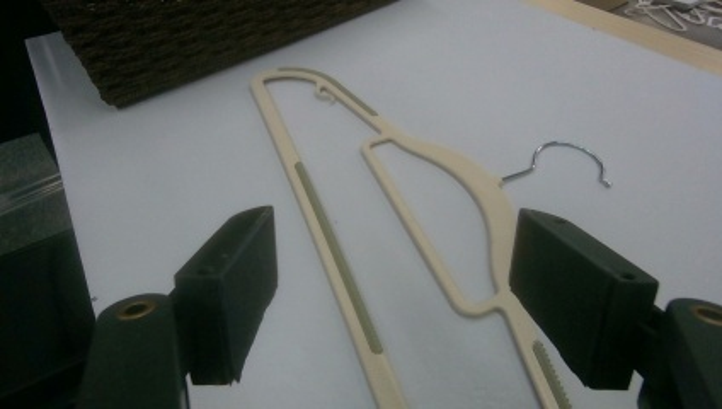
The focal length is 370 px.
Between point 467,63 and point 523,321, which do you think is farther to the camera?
point 467,63

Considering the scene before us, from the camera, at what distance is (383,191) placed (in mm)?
253

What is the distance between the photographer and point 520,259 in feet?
0.323

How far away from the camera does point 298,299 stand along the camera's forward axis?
0.679ft

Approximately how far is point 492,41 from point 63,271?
0.450 metres

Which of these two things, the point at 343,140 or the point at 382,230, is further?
the point at 343,140

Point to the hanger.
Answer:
(336, 251)

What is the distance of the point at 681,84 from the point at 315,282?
0.348 meters

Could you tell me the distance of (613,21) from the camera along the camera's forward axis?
0.425 m

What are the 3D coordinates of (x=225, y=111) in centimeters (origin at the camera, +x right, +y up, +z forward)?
(-11.6, 8.2, 32.1)

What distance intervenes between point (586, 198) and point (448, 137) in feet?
0.339

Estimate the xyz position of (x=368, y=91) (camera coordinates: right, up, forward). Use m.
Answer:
(0.008, 0.102, 0.329)

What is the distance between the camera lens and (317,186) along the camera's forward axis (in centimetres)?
25.9

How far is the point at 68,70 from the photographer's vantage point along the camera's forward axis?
1.237 feet

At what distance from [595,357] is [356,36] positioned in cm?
38.6

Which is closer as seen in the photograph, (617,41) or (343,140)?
(343,140)

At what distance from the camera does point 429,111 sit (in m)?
0.306

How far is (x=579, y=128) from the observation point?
0.284m
